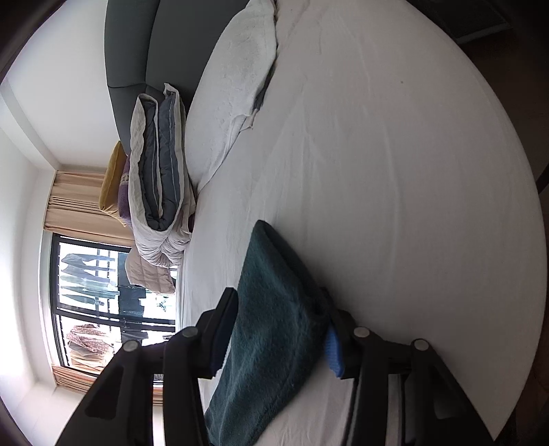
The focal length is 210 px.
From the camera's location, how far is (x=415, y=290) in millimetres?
78

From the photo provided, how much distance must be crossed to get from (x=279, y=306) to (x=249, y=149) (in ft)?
0.878

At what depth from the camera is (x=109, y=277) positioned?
241.5 centimetres

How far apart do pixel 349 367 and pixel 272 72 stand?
406 millimetres

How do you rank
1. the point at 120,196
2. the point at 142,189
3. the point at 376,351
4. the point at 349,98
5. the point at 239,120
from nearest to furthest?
the point at 376,351
the point at 349,98
the point at 239,120
the point at 142,189
the point at 120,196

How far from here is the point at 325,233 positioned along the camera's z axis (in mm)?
140

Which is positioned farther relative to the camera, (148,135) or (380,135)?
(148,135)

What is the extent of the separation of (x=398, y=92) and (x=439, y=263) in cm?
10.0

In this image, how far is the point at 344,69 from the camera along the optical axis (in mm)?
131

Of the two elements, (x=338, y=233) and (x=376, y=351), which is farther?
(x=338, y=233)

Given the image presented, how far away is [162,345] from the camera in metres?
0.071

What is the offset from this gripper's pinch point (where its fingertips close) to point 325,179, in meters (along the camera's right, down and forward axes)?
(0.034, -0.079, 0.016)

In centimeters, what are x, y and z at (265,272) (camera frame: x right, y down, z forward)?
(-0.8, 2.5, 15.0)

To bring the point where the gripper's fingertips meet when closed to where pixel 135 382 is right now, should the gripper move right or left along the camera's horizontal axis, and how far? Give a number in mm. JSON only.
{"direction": "left", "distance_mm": 49}

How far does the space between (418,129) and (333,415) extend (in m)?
0.177

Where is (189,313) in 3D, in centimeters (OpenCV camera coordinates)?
(-34.2, 29.5, 74.6)

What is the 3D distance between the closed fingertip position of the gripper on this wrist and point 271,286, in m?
0.014

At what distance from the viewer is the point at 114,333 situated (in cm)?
251.1

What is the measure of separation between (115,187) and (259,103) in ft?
3.595

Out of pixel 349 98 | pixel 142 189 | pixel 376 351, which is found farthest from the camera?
pixel 142 189

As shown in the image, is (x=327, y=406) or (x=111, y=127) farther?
(x=111, y=127)

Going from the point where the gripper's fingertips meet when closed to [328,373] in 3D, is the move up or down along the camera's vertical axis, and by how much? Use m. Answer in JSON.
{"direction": "down", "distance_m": 0.049}

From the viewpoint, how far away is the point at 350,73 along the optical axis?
0.124 meters

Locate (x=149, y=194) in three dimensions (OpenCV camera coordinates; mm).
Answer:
(-500, -176, 715)

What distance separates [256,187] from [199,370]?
0.748 feet

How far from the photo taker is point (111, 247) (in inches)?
79.20

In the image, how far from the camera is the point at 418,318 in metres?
0.073
